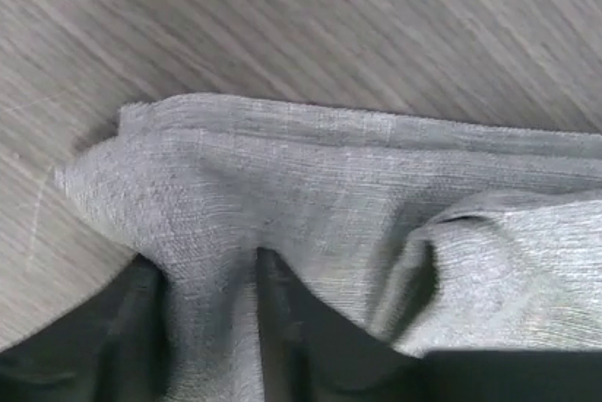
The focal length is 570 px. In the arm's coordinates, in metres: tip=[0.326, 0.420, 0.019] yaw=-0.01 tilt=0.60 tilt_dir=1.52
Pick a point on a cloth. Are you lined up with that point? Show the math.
Cloth: at (446, 234)
Where the gripper would land if it went straight down: (209, 262)
Error right in the image ≈ 0.058 m
Error up in the image ≈ 0.011 m
Image right, in the arm's axes = (cos(yaw), sin(yaw)) = (cos(-0.01), sin(-0.01)) = (1.000, -0.010)
Image up, in the arm's axes = (-sin(yaw), cos(yaw)) = (0.010, 1.000)
Move = error right × image right + error up × image up = 0.058 × (1.000, -0.010) + 0.011 × (0.010, 1.000) = (0.058, 0.010) m
New position = tip + move = (0.326, 0.420) + (0.058, 0.010) = (0.384, 0.430) m
Length of the move = √(0.058² + 0.010²) = 0.059 m
Lined up (within 0.02 m)? 0.059 ≥ 0.02, so no
